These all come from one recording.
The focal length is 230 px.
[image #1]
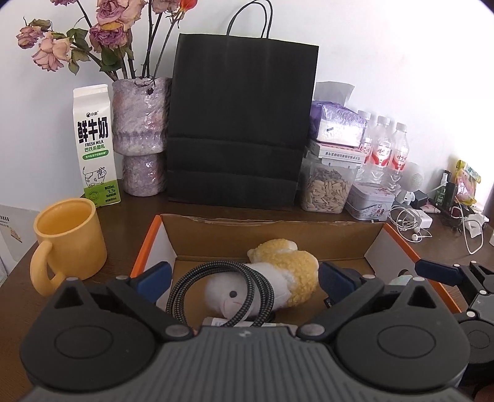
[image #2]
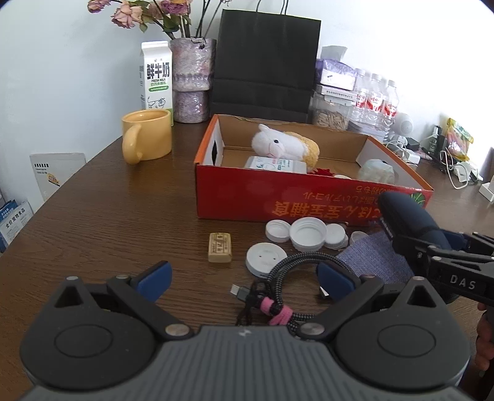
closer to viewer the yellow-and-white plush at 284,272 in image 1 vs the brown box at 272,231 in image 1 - The yellow-and-white plush.
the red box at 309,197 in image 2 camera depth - 25.2 cm.
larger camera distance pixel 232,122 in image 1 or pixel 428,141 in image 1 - Pixel 428,141 in image 1.
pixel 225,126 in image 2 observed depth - 42.5 cm.
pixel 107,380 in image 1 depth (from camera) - 3.4 cm.
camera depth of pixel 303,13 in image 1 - 36.9 cm.
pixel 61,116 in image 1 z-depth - 44.4 cm.
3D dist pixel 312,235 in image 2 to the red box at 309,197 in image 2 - 4.4 cm.
